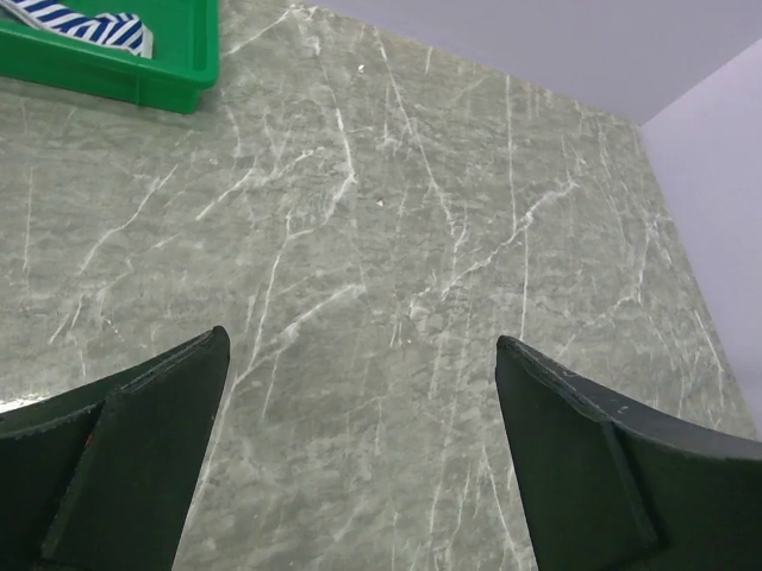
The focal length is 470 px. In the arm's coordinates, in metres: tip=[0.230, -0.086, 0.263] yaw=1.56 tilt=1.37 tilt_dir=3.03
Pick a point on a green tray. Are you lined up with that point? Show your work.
Green tray: at (119, 66)
Going straight down, the gripper lands at: (217, 443)
Gap right in the image: about -0.134 m
Gap up in the image: about 0.272 m
Image right, in the arm's axes = (cos(yaw), sin(yaw)) = (cos(1.56), sin(1.56)) = (0.011, 1.000)
Image up, in the arm's axes = (-sin(yaw), cos(yaw)) = (-1.000, 0.011)
Move = gap right * image right + gap up * image up = -0.134 * (0.011, 1.000) + 0.272 * (-1.000, 0.011) = (-0.273, -0.131) m
Target = tip + move = (0.230, -0.086) + (-0.273, -0.131) = (-0.043, -0.217) m
Length of the move = sqrt((-0.273)^2 + (-0.131)^2) = 0.303 m
Lined up (within 0.02 m)? 0.303 >= 0.02, so no
